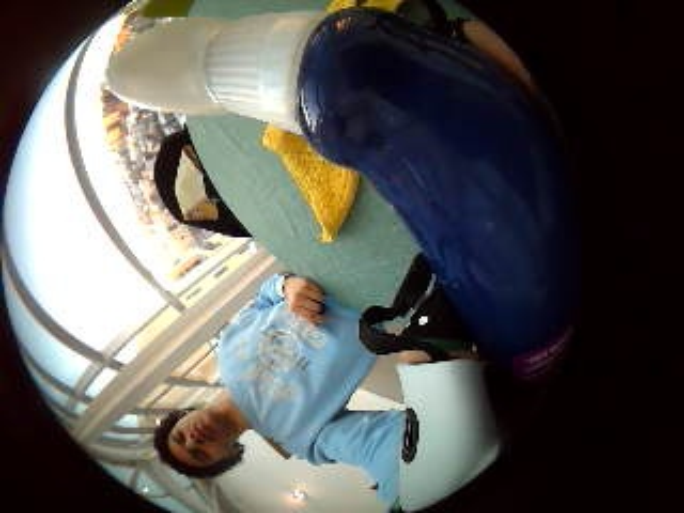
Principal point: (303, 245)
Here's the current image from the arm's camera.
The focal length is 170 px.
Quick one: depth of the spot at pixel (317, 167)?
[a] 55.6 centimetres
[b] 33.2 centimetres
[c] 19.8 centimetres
c
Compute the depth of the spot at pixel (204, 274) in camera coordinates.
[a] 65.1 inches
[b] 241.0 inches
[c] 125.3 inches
a
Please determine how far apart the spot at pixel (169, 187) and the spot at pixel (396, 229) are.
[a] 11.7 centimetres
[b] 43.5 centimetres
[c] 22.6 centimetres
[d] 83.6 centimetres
d
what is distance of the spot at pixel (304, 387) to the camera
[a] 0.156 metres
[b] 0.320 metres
b
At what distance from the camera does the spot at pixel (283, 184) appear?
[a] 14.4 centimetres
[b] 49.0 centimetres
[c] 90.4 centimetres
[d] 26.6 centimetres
d
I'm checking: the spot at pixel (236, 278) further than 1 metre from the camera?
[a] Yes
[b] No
a
